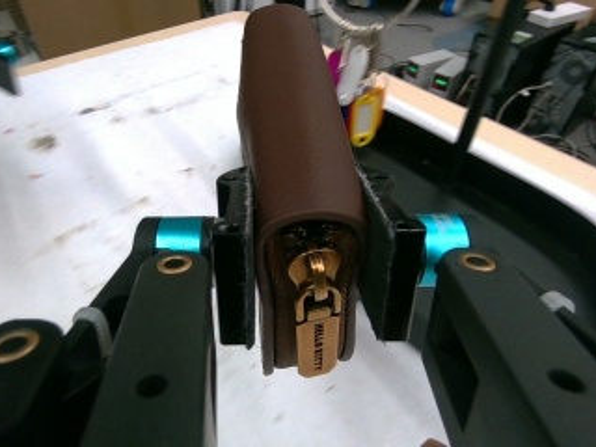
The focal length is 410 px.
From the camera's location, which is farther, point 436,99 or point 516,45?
point 516,45

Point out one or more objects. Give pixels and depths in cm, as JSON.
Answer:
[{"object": "brown zip wallet", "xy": [302, 159], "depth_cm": 10.2}]

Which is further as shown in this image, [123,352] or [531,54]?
[531,54]

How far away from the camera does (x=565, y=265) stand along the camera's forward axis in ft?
0.945

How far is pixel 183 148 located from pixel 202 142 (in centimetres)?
1.9

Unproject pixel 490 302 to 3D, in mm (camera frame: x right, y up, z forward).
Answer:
(30, -13, 66)

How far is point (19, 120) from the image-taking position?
407 millimetres

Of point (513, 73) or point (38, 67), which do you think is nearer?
point (38, 67)

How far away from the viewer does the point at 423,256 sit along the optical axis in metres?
0.086

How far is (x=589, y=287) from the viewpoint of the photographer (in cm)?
27.3

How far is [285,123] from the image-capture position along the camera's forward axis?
0.370 feet

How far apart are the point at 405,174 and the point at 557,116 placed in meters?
1.466

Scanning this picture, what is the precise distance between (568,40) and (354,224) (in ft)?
5.662

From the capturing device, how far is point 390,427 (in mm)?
209

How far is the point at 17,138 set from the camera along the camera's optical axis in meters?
0.382

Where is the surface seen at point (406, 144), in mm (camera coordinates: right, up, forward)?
(97, 71, 370)

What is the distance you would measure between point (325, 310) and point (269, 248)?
0.064 feet

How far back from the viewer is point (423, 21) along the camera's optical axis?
2463mm
